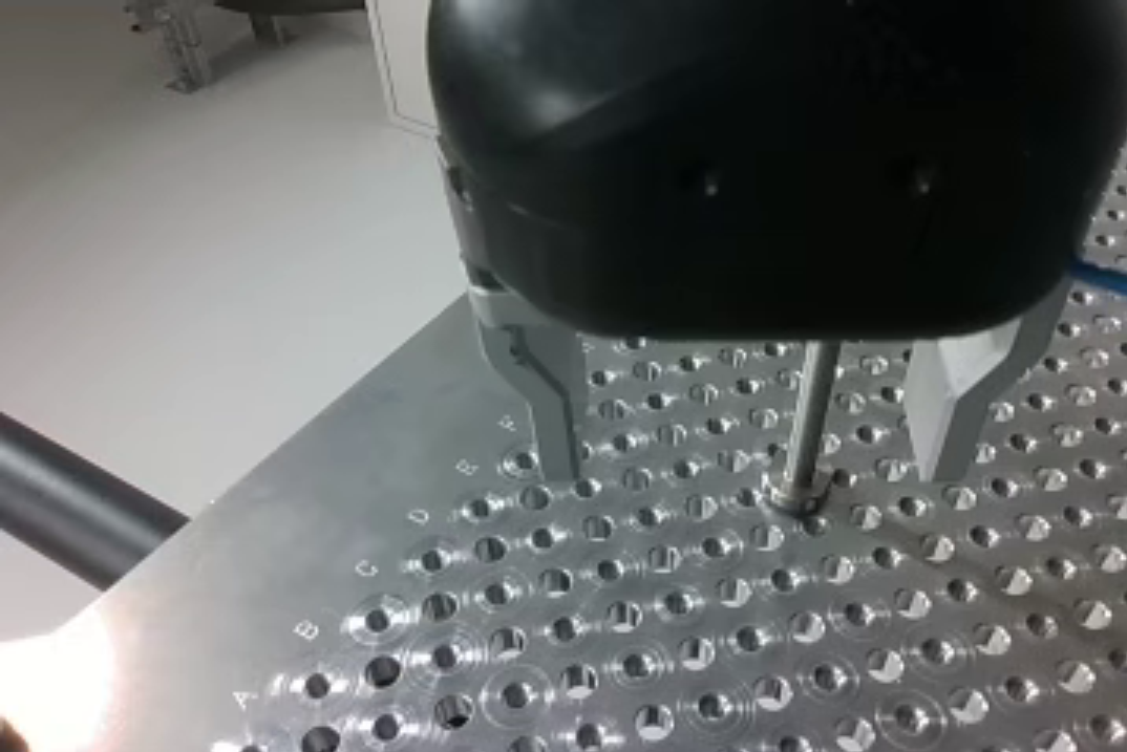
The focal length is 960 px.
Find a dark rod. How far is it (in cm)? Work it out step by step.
Position in the image: (77, 511)
Edge pixels: (45, 554), (94, 467)
Span in pixels = √((94 - 45)² + (554 - 467)²) = 100 px
Real span ≈ 2.9 cm
Distance from the camera = focal length × real span / span in pixels = 960 × 2.9 / 100 = 27.8 cm
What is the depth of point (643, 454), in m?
0.275
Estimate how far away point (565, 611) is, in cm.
23.7
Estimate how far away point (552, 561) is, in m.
0.247
